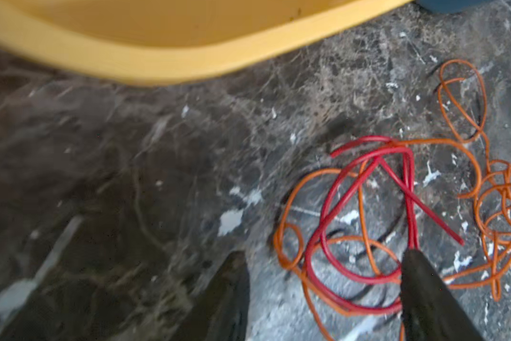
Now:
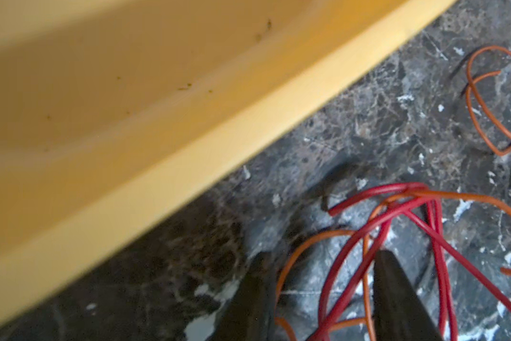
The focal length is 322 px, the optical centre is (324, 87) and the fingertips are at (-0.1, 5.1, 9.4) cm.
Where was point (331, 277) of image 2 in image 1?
[329, 201]
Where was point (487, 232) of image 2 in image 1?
[449, 201]
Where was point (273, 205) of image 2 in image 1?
[290, 141]
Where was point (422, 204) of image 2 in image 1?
[399, 154]
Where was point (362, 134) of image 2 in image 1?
[358, 104]
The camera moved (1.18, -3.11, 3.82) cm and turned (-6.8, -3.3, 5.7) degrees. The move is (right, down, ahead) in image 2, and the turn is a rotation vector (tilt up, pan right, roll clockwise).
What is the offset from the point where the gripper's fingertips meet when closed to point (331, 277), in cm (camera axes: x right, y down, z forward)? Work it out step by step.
Match in image 1: (329, 201)
Lens distortion: small
With the camera's turn undone = (329, 201) rotated by (6.8, 3.3, -5.7) degrees = (356, 158)
Shift in y = 158 - 277 = -119 px
Pixels from centre = 158 - 87 = 71 px
Depth = (focal length × move down - pixels from centre × move ahead) / shift = (322 × (-3.11) - 71 × 3.82) / (-119) = (-1001.42 - 271.22) / (-119) = -1272.64 / (-119) = 10.7 cm
Right of the camera ≈ 0.3 cm
Down from the camera ≈ 5.9 cm
Offset = (right, down, depth) - fingertips = (0.3, 5.9, 10.7) - (-0.1, 5.1, 9.4) = (0.4, 0.8, 1.3) cm
Would closing now pinch that exact spot? maybe
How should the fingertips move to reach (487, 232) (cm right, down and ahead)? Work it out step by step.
Match in image 1: (449, 201)
Lens distortion: small
With the camera's turn undone = (449, 201) rotated by (6.8, 3.3, -5.7) degrees = (475, 148)
Shift in y = 148 - 232 = -84 px
Pixels from centre = 148 - 87 = 61 px
Depth = (focal length × move down - pixels from centre × move ahead) / shift = (322 × (-3.11) - 61 × 3.82) / (-84) = (-1001.42 - 233.02) / (-84) = -1234.44 / (-84) = 14.7 cm
Right of the camera ≈ 7.6 cm
Down from the camera ≈ 6.2 cm
Offset = (right, down, depth) - fingertips = (7.6, 6.2, 14.7) - (-0.1, 5.1, 9.4) = (7.7, 1.1, 5.3) cm
Would closing now pinch that exact spot? no
